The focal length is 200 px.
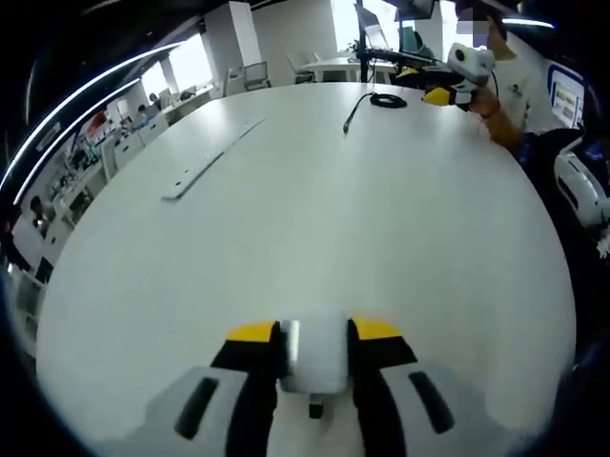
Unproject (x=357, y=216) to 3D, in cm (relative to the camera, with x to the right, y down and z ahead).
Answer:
(4.6, -1.1, 18.9)

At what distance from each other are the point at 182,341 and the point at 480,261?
271 mm

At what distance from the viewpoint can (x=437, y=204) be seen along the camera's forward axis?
0.608 feet

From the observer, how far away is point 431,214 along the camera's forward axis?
0.581 feet

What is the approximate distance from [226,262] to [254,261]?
0.094 ft

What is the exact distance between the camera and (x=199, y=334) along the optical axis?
0.129 meters

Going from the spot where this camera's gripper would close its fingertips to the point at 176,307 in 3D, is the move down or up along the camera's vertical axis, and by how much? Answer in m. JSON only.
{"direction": "down", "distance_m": 0.023}

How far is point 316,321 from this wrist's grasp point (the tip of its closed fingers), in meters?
0.031

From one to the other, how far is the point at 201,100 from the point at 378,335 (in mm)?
3032

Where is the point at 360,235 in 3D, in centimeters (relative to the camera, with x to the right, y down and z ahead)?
(4.4, 0.7, 17.4)

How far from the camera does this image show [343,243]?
6.75 inches

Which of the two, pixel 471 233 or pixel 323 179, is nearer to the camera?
pixel 471 233

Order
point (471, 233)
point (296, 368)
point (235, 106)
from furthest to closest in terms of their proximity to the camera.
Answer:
point (235, 106) → point (471, 233) → point (296, 368)

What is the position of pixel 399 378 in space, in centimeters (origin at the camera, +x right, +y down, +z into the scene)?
(3.1, 5.2, 5.0)

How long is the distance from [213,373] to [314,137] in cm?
34.3

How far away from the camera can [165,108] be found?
200.9 centimetres

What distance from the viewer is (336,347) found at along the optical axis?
0.082m

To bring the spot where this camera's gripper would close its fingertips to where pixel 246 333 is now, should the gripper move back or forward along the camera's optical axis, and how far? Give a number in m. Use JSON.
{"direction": "back", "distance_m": 0.039}

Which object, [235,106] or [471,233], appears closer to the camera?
[471,233]

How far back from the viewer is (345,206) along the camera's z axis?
0.657ft

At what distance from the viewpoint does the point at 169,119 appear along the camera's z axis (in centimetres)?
165.9

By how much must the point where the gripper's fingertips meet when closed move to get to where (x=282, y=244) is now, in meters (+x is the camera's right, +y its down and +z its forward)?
(-0.022, -0.036, 0.055)

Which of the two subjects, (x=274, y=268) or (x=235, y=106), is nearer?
(x=274, y=268)

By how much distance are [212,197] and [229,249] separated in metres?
0.103

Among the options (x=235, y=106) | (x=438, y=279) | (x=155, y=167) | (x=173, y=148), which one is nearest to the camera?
(x=438, y=279)

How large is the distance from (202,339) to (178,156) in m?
0.445

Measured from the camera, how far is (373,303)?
0.435 feet
